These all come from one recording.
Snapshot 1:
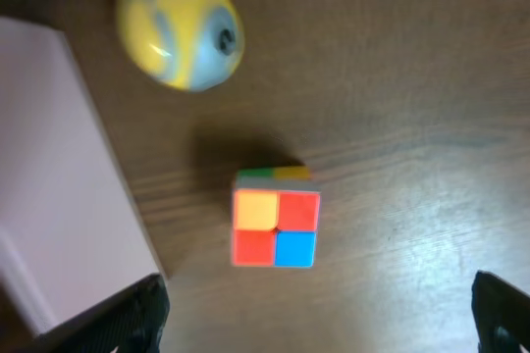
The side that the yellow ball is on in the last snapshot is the left.
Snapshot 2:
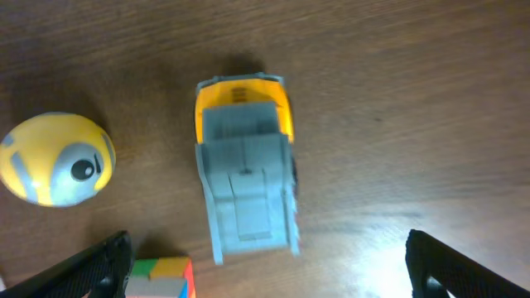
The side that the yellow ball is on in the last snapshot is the left.
